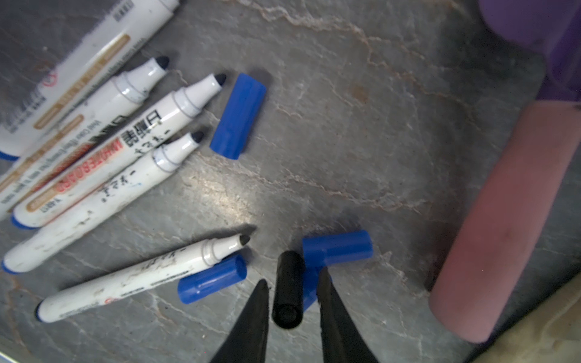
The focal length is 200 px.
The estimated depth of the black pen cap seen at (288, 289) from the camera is nine centimetres.
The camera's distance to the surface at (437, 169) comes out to ten centimetres.
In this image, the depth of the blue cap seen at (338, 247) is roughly ten centimetres.
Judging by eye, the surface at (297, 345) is thirteen centimetres from the camera.
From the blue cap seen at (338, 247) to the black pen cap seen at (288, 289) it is three centimetres.
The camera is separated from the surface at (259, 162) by ten centimetres.
